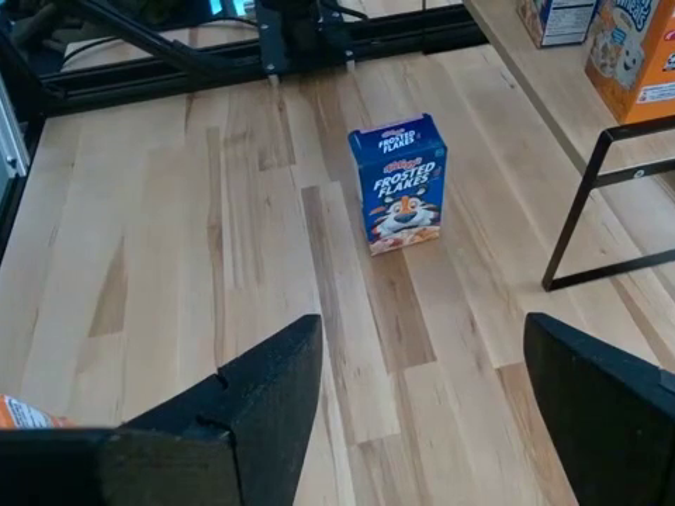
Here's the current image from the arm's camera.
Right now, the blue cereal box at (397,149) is 27 cm from the gripper tips.
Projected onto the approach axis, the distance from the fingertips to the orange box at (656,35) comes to 21 cm.
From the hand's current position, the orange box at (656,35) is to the right.
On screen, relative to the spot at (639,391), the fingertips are higher.
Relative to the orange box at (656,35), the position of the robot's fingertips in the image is lower.
